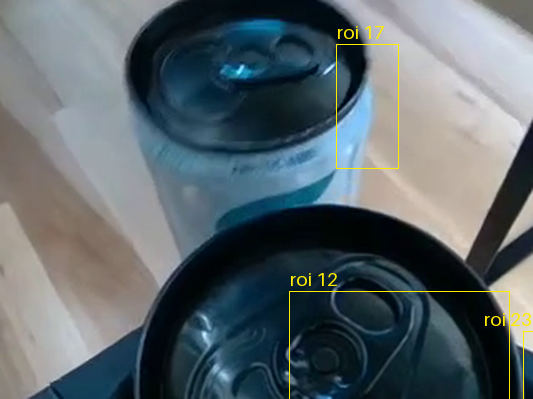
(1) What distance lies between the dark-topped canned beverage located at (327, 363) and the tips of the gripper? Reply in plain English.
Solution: 2.8 cm from the fingertips.
